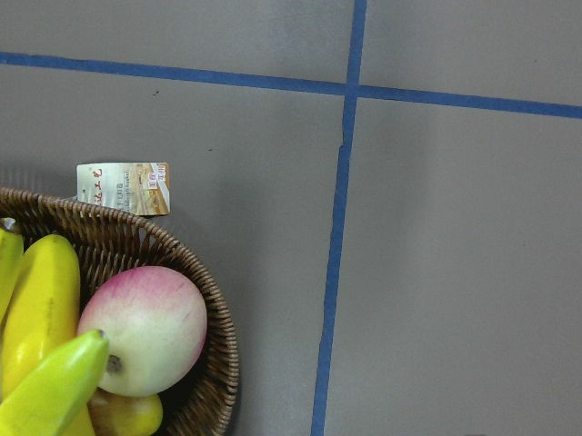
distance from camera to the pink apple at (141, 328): 0.255 meters
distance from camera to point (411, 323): 0.342 meters
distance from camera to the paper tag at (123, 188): 0.335 meters
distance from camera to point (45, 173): 0.345 meters
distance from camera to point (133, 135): 0.345 meters
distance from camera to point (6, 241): 0.258 meters
